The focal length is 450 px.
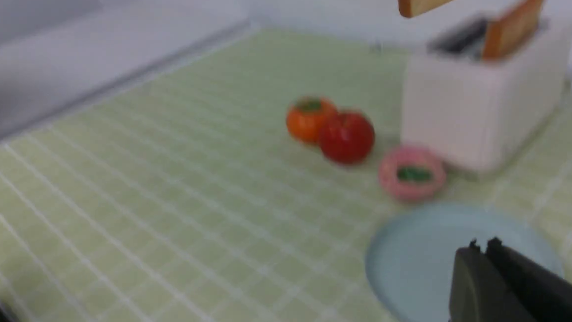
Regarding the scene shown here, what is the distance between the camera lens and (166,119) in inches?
31.41

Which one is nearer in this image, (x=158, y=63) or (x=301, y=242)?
(x=301, y=242)

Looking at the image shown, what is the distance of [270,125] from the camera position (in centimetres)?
72.1

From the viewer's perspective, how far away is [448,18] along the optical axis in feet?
2.78

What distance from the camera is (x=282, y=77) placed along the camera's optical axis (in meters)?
0.85

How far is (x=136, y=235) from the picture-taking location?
56.9cm

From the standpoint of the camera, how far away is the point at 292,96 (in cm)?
78.4

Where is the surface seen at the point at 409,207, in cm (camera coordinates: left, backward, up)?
(-14.5, -51.9, -5.4)

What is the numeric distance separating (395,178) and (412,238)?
0.07m

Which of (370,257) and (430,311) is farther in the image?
(370,257)

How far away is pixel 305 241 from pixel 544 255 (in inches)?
9.53

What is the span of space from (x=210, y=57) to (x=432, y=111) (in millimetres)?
588

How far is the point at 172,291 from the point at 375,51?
0.60m

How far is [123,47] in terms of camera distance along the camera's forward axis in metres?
1.12

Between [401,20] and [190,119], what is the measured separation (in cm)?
46.7

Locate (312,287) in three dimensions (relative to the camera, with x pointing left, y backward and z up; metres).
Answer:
(-0.027, -0.454, -0.129)

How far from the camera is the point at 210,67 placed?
0.94 m

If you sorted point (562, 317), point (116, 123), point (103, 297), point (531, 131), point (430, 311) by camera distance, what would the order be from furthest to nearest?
point (116, 123)
point (531, 131)
point (103, 297)
point (430, 311)
point (562, 317)

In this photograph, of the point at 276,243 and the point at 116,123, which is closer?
the point at 276,243

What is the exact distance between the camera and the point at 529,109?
544mm

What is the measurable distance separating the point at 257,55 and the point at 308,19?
0.20 meters

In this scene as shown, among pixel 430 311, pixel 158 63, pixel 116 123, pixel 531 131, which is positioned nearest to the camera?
pixel 430 311

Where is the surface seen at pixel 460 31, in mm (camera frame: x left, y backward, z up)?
(-218, -561, 163)
